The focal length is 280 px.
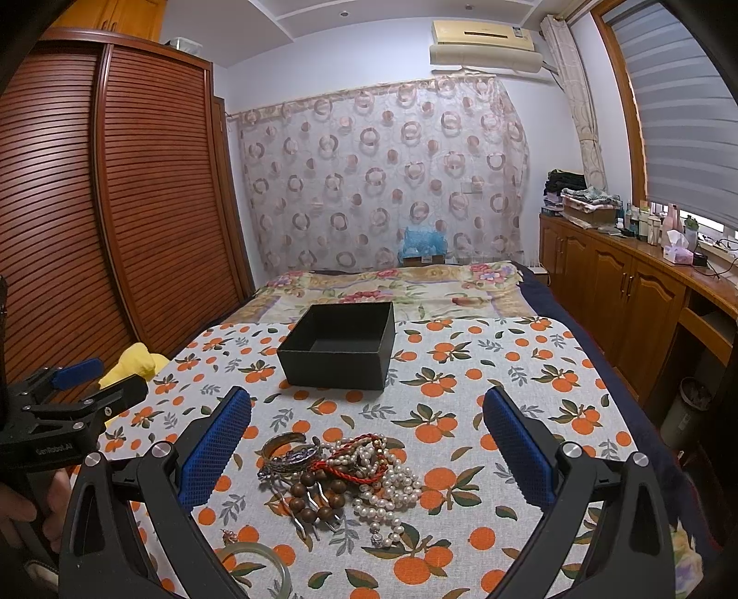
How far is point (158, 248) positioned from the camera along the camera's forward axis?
0.87 m

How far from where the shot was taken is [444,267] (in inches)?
57.32

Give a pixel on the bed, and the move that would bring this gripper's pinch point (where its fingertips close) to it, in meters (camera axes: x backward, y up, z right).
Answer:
(530,368), offset (-0.184, -0.037, 0.204)

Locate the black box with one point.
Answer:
(339, 346)

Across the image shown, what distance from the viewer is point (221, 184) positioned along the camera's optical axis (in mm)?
1229

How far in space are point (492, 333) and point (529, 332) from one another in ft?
0.20

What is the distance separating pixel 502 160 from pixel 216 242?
1986 mm

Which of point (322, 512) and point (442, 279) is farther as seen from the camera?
point (442, 279)

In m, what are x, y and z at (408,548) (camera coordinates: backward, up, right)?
(-0.157, -0.178, 0.031)

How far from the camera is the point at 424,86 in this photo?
161.0 centimetres

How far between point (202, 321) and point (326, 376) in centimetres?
107.3

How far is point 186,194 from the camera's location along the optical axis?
3.292ft

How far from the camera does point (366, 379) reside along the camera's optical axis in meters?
0.32

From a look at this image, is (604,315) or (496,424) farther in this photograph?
(604,315)

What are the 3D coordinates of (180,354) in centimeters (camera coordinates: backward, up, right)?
(-45.7, -8.3, -35.9)

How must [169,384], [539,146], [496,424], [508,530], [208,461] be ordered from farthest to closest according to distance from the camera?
[539,146] > [169,384] > [508,530] > [496,424] > [208,461]

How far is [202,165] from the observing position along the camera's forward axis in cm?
107.9

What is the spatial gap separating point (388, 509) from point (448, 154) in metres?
2.19

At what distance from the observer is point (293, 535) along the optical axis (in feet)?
0.56

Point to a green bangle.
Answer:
(258,566)
